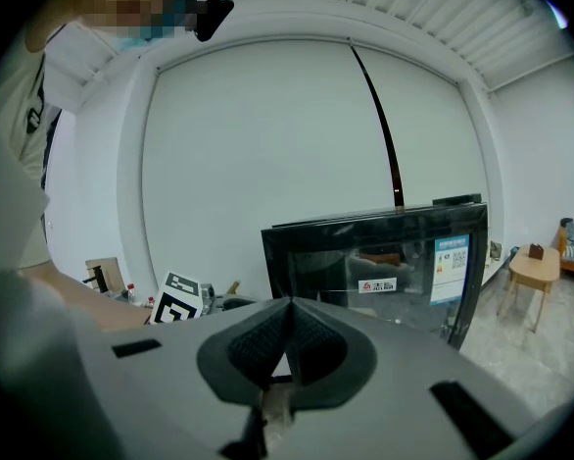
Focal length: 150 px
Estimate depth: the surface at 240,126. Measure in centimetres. 78
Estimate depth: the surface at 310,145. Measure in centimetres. 81
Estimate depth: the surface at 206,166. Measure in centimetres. 79
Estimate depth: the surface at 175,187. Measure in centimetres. 79
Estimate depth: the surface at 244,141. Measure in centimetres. 79
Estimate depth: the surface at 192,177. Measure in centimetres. 79
